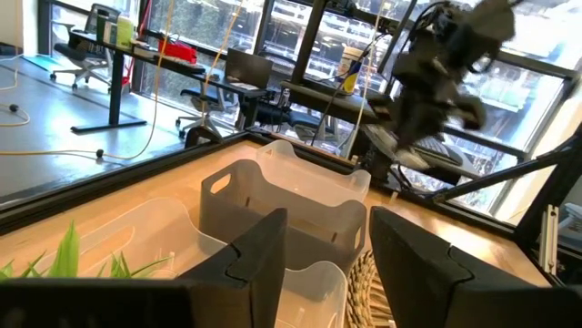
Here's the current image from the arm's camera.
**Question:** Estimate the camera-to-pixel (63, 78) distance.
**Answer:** The camera is 376 cm from pixel (63, 78).

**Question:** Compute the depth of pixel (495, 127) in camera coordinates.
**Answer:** It's about 334 cm away.

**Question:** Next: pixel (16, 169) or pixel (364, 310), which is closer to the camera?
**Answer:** It's pixel (364, 310).

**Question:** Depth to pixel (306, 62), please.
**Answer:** I'd say 116 cm.

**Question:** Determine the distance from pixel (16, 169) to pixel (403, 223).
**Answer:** I get 255 cm.

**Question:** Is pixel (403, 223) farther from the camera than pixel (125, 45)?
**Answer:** No.

